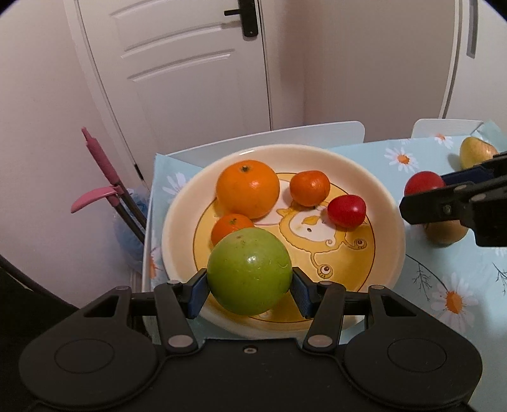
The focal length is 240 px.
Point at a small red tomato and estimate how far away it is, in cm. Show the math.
Location: (346, 211)
Edges: (346, 194), (346, 229)
Size in pixels = 229 − 194 = 35 px
True size ≈ 3.0 cm
Depth = focal length × true size / size in pixels = 240 × 3.0 / 35 = 20.6 cm
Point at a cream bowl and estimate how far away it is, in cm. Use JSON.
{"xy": [390, 203], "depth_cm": 18.0}
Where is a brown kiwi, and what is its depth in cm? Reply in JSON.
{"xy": [447, 233], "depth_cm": 16.2}
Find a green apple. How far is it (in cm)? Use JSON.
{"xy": [249, 271], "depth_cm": 11.7}
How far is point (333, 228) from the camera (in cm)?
20.5
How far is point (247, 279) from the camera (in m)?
0.117
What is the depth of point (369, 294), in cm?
8.8
